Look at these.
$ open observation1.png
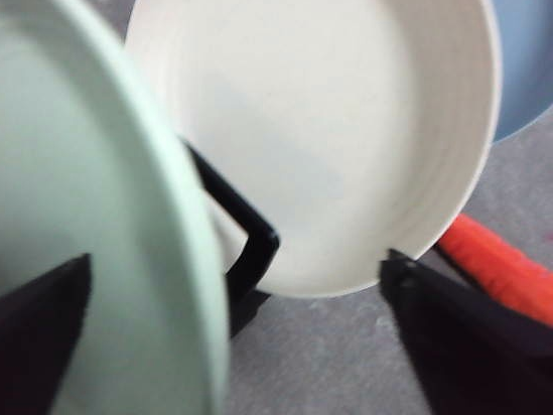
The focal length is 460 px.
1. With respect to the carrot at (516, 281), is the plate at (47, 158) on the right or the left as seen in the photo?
Left
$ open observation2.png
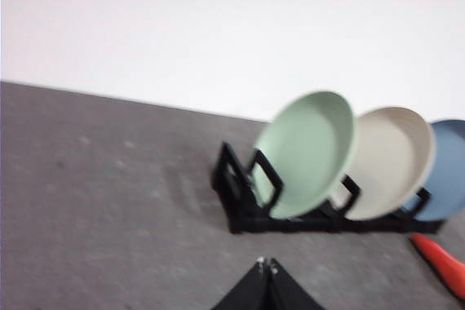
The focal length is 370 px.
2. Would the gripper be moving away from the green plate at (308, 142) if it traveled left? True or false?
True
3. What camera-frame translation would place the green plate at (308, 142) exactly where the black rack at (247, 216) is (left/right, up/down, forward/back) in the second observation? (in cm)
Left: 9.0 cm, down: 11.0 cm, back: 5.9 cm
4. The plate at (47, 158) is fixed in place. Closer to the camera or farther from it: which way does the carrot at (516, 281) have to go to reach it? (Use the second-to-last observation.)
Closer
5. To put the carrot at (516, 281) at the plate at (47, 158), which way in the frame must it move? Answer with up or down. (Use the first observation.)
Up
